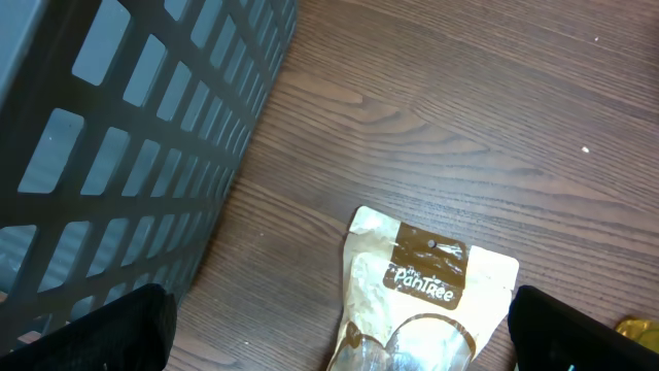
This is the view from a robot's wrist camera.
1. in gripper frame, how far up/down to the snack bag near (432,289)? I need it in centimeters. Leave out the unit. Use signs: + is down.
14.2
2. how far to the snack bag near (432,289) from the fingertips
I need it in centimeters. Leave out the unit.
23.1
